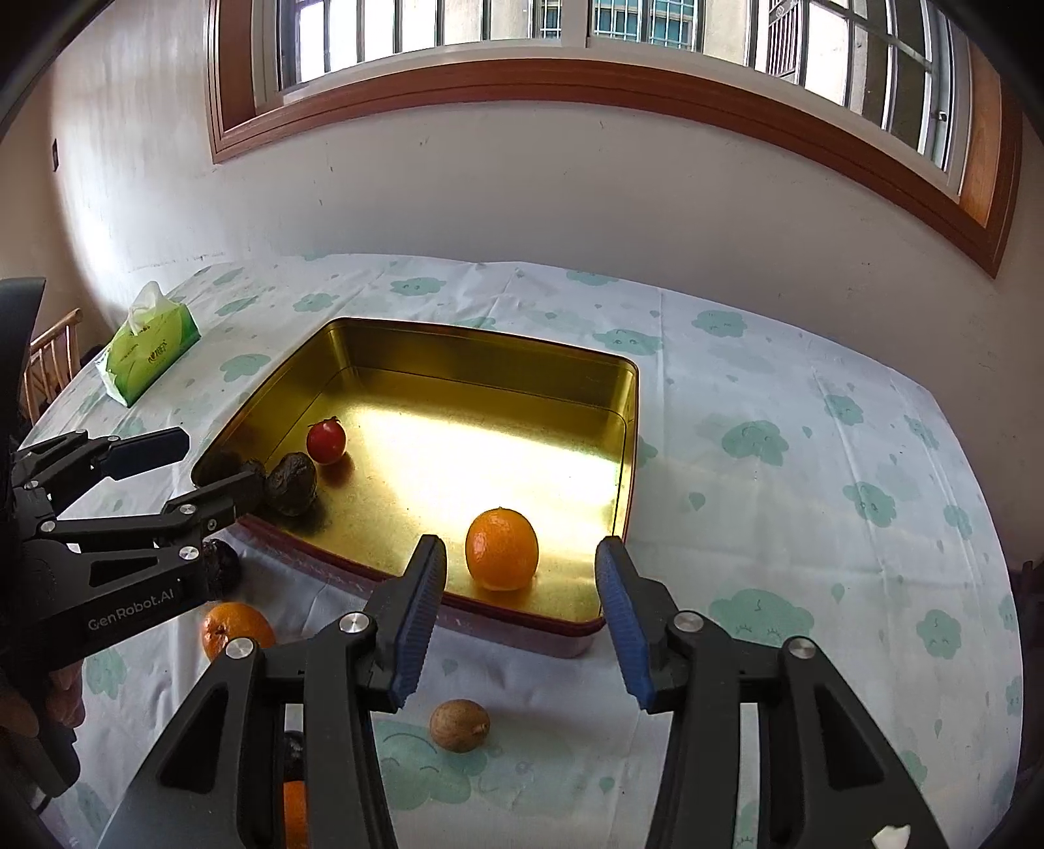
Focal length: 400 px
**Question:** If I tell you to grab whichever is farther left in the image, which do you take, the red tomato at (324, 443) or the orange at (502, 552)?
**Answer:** the red tomato

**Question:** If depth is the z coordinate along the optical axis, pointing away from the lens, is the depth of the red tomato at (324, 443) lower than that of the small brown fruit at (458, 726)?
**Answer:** no

